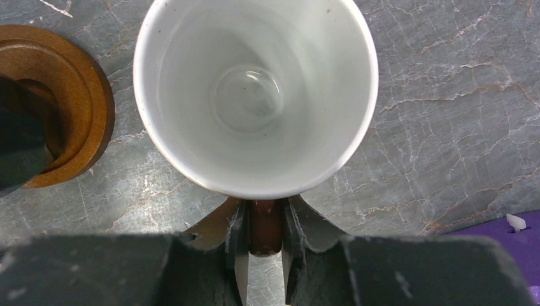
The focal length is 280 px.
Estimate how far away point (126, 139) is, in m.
0.20
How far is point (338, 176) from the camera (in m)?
0.21
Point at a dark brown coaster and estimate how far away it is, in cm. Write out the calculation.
Pixel: (44, 62)
Edges: (44, 30), (76, 176)
Size in the image = √((76 - 44)² + (176 - 30)²) = 149 px
Actual size ≈ 9.9 cm
Distance = focal length × actual size / size in the image = 280 × 9.9 / 149 = 18.6 cm
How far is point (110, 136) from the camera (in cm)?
19.9
